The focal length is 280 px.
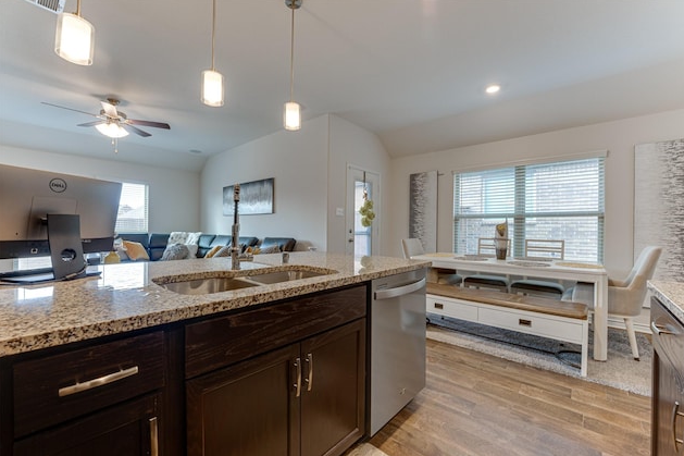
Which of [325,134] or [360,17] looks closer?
[360,17]

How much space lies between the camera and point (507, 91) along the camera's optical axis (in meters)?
3.35

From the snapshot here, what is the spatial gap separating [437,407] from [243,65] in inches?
135

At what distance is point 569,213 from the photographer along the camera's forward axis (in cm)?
369

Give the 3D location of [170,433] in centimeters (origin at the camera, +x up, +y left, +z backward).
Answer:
(-56, 47, -77)

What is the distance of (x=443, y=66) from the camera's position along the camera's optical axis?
112 inches

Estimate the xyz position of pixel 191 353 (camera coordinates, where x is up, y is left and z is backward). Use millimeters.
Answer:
(-351, 421, -793)

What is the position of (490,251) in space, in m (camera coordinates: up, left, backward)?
(-0.37, -2.28, -4.26)

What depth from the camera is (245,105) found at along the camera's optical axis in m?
3.82

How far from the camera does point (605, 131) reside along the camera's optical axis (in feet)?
11.3

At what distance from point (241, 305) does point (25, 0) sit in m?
2.95

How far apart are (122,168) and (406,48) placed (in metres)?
6.19

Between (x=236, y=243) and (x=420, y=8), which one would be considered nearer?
(x=236, y=243)

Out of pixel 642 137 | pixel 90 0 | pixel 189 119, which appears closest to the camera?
pixel 90 0

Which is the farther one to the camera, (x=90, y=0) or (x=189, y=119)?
(x=189, y=119)

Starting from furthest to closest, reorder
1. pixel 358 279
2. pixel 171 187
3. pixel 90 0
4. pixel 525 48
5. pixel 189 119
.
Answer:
pixel 171 187 > pixel 189 119 > pixel 525 48 > pixel 90 0 > pixel 358 279

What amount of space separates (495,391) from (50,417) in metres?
2.26

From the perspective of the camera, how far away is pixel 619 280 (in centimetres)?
295

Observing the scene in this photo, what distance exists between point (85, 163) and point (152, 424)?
6.80 meters

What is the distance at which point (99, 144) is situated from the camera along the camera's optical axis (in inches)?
212

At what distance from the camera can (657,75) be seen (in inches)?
111

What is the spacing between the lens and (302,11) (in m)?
2.14

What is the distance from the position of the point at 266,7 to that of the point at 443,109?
2.65 metres
